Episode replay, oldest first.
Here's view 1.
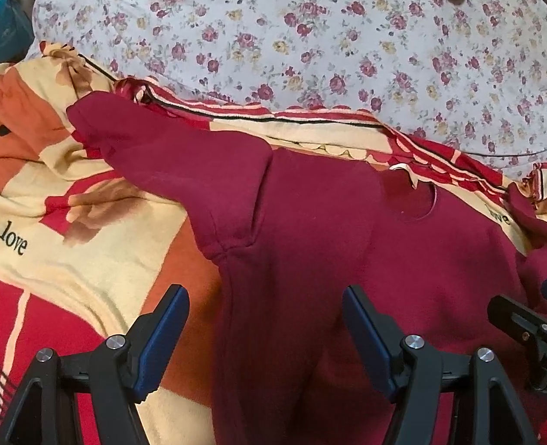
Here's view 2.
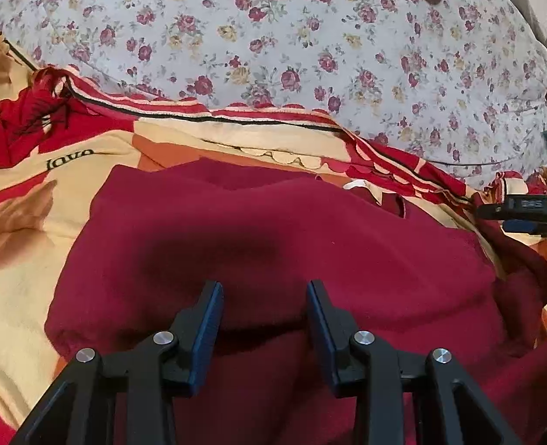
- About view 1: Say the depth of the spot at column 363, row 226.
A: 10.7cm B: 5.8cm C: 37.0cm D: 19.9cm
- D
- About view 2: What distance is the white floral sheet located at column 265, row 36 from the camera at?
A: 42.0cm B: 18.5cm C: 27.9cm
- C
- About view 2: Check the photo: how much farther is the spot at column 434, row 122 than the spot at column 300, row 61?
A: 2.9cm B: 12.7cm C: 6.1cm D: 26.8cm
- C
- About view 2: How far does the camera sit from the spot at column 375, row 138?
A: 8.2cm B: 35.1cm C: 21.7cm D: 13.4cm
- B
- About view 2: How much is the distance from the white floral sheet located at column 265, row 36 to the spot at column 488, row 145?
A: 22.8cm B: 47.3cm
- B
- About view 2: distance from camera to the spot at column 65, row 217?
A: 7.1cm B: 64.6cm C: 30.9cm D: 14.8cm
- D
